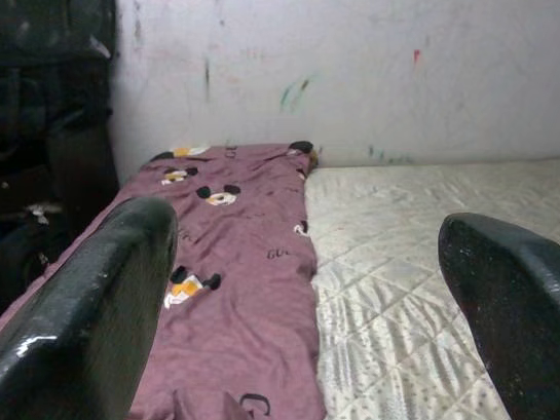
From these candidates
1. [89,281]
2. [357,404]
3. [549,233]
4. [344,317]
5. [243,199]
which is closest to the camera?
[89,281]

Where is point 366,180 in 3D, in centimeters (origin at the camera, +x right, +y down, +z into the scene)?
(28.1, -9.8, 135.2)

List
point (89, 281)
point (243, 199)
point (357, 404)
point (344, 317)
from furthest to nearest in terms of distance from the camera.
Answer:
point (243, 199)
point (344, 317)
point (357, 404)
point (89, 281)

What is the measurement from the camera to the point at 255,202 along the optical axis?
1.161 metres

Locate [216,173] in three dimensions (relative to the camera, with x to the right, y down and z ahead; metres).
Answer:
(-0.206, -0.120, 1.345)

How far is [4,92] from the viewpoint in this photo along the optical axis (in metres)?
1.092

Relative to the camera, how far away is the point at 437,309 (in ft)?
2.419

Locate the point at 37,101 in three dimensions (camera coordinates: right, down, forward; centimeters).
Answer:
(-65.0, -29.2, 110.3)

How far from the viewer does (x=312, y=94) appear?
142.2 centimetres

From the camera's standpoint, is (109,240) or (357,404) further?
(357,404)

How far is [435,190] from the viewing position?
1.248m

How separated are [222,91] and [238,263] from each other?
2.510ft

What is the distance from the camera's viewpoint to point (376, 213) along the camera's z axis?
1.122 meters

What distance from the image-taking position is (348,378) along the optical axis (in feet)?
1.992

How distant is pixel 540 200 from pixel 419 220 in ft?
1.231

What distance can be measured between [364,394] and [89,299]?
58.8cm

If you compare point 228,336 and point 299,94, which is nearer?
point 228,336

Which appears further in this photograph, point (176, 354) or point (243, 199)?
point (243, 199)

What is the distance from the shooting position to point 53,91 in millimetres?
1109

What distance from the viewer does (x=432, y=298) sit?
30.15 inches

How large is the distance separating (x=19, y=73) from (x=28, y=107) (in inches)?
3.46

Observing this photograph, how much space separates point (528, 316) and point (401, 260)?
85.8cm

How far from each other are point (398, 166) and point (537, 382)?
1459 millimetres
